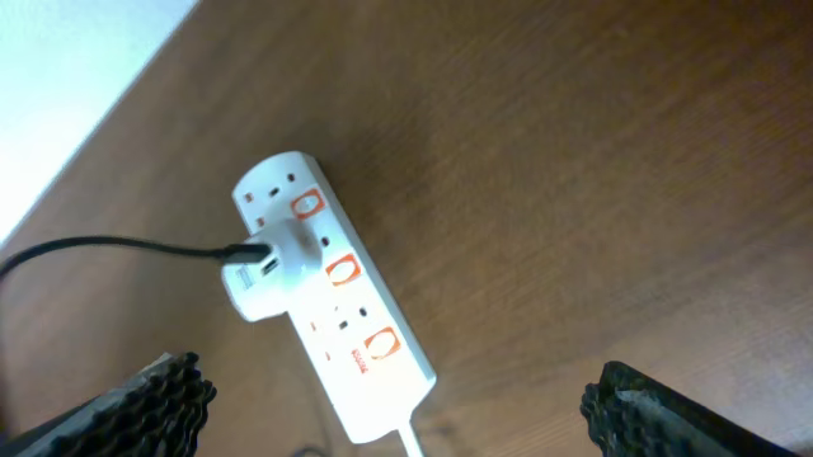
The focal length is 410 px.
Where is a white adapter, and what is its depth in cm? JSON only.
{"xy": [318, 281], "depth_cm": 27.6}
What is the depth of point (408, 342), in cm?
26.2
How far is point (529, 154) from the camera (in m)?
0.26
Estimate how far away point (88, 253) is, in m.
0.43
